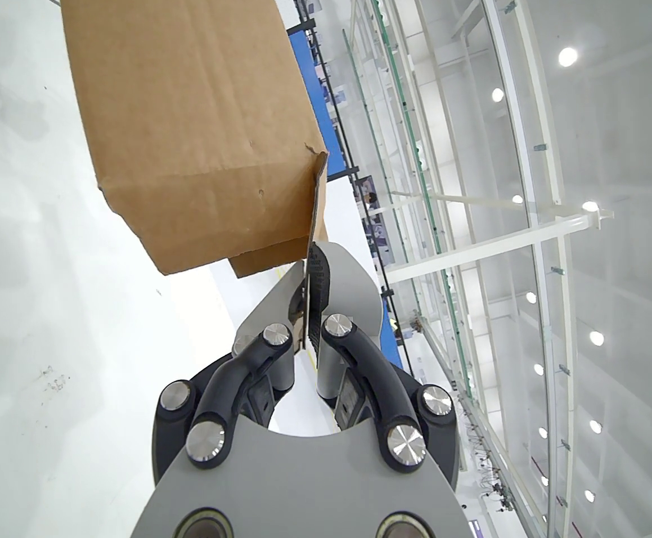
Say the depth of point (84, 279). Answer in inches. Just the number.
10.9
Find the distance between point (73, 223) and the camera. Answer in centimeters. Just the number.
28.0
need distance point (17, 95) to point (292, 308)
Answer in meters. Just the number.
0.393
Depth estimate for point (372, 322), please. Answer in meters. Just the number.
0.103
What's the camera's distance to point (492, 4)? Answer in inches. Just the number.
120.0
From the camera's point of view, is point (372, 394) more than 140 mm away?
nope
